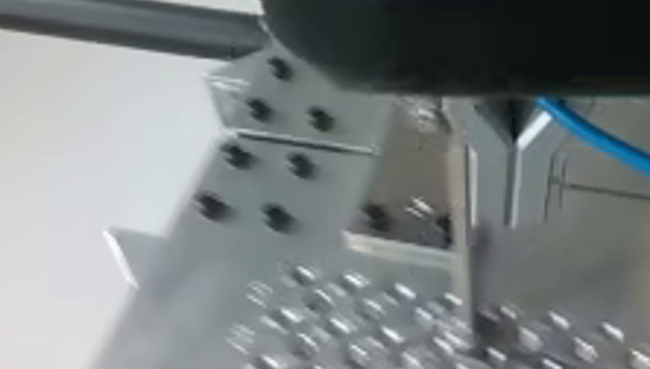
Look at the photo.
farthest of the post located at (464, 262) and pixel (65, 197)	Pixel (65, 197).
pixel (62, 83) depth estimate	154.8 centimetres.
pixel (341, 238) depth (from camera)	36.6 centimetres.
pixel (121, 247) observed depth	39.6 centimetres.
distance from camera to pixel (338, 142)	40.2 centimetres.
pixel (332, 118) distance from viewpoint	41.2 centimetres.
